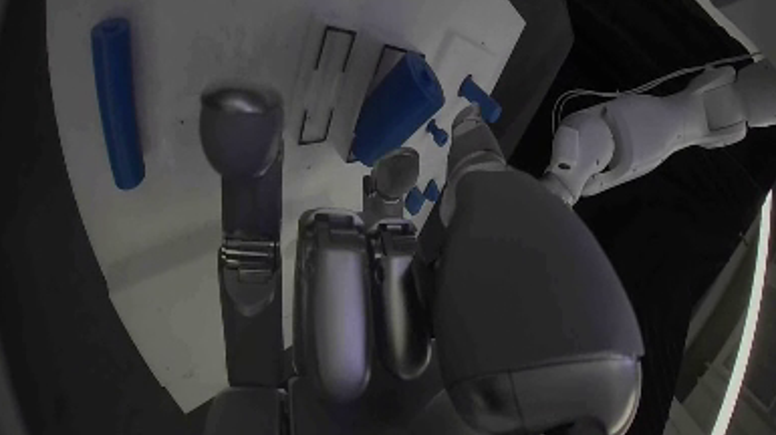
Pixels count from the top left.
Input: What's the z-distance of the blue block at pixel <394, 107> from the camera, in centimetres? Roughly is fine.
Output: About 15 cm
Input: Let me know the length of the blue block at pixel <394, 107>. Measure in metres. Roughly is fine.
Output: About 0.06 m
